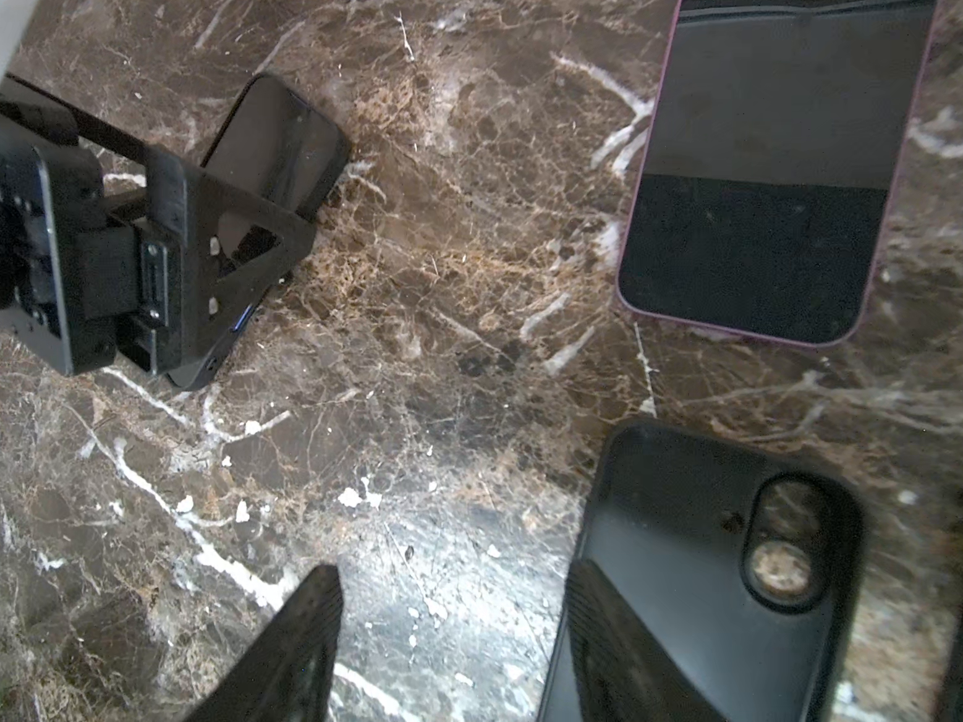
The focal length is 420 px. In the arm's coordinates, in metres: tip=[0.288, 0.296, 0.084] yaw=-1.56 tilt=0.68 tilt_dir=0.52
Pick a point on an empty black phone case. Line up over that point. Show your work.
Empty black phone case: at (729, 559)
Spot straight below the gripper: (518, 507)
Error right in the picture ≈ 0.070 m
Error up in the picture ≈ -0.010 m
Picture right, in the arm's axes = (cos(yaw), sin(yaw)) = (cos(-1.56), sin(-1.56)) = (0.011, -1.000)
Picture up, in the arm's axes = (-sin(yaw), cos(yaw)) = (1.000, 0.011)
Move = error right × picture right + error up × picture up = 0.070 × (0.011, -1.000) + (-0.010) × (1.000, 0.011) = (-0.009, -0.070) m
Target = tip + move = (0.288, 0.296) + (-0.009, -0.070) = (0.279, 0.226) m
Length of the move = √((-0.009)² + (-0.070)²) = 0.071 m
Lined up already (within 0.02 m)? 0.071 ≥ 0.02, so no
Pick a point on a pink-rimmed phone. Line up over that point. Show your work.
Pink-rimmed phone: at (774, 172)
Spot straight below the gripper: (518, 507)
Error right in the picture ≈ 0.089 m
Error up in the picture ≈ 0.107 m
Picture right, in the arm's axes = (cos(yaw), sin(yaw)) = (cos(-1.56), sin(-1.56)) = (0.011, -1.000)
Picture up, in the arm's axes = (-sin(yaw), cos(yaw)) = (1.000, 0.011)
Move = error right × picture right + error up × picture up = 0.089 × (0.011, -1.000) + 0.107 × (1.000, 0.011) = (0.108, -0.088) m
Target = tip + move = (0.288, 0.296) + (0.108, -0.088) = (0.396, 0.208) m
Length of the move = √(0.108² + (-0.088)²) = 0.139 m
Lined up already (within 0.02 m)? 0.139 ≥ 0.02, so no
